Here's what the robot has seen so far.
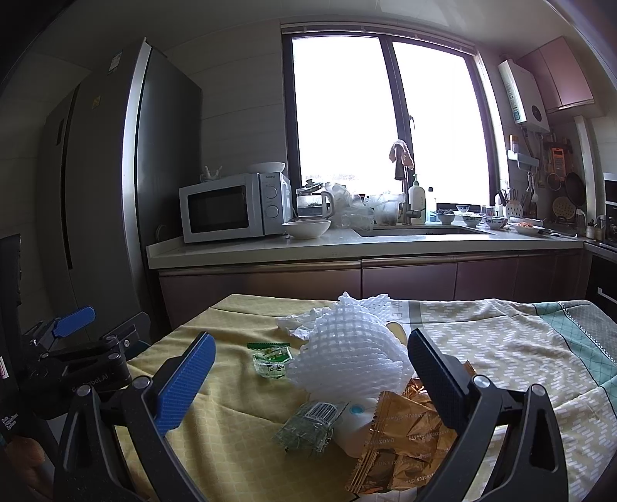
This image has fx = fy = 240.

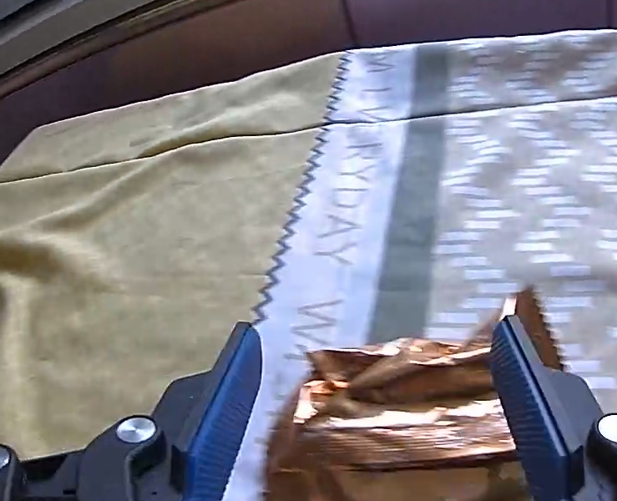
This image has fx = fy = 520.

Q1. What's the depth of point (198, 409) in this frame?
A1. 89mm

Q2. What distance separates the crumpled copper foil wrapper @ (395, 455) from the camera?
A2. 141mm

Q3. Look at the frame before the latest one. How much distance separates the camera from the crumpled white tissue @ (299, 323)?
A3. 377mm

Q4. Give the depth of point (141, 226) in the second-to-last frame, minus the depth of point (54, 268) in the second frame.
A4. 415mm

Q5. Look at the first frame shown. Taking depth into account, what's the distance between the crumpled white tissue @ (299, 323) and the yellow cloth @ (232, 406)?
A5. 181mm

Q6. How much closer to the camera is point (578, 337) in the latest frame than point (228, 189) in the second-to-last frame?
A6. 690mm

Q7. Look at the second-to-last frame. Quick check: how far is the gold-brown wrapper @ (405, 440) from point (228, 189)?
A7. 928mm

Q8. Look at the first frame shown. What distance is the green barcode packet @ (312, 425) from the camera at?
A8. 148mm

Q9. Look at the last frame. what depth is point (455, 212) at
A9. 224mm

